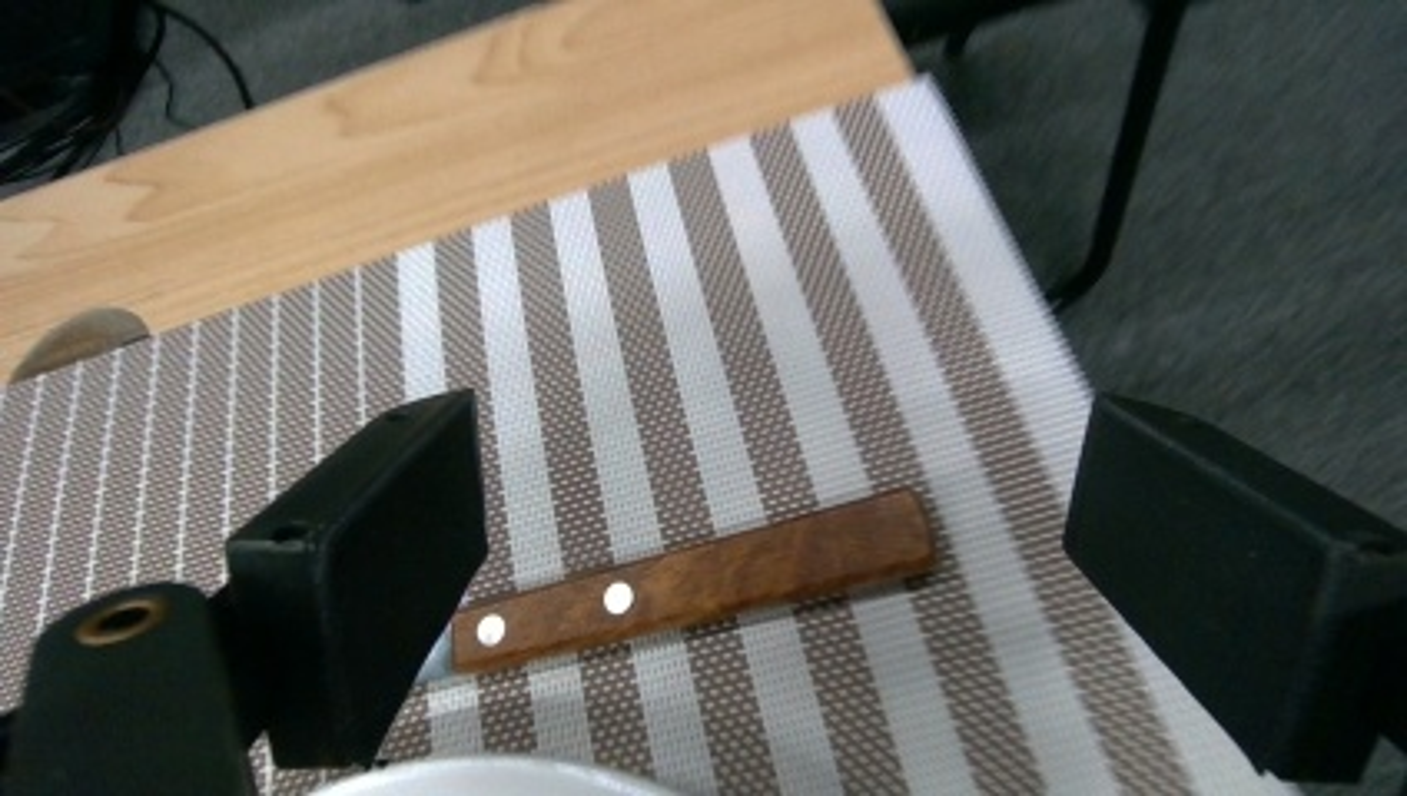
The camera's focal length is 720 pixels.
Of the pair the striped placemat and the brown wooden handle, the one farther out is the striped placemat.
The maximum extent of the brown wooden handle is roughly 4 inches.
